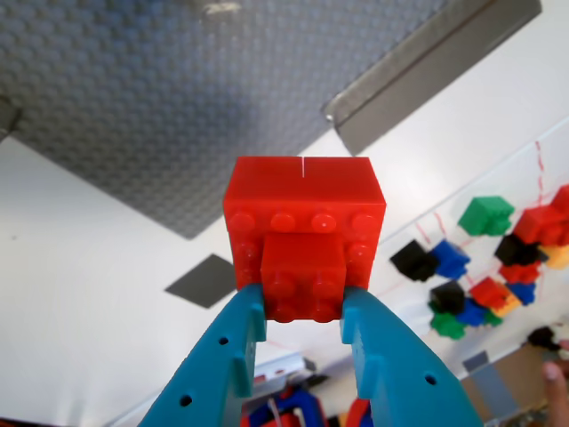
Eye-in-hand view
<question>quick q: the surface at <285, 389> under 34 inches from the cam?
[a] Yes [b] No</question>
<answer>[a] Yes</answer>
